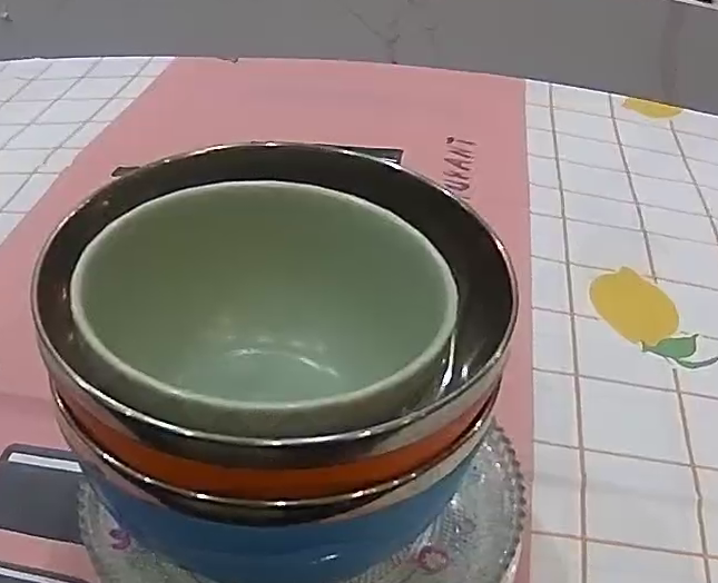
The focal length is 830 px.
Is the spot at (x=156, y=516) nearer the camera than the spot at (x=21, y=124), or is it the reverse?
The spot at (x=156, y=516)

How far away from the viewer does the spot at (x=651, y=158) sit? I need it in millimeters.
567 mm

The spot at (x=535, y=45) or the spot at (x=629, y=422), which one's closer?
The spot at (x=629, y=422)

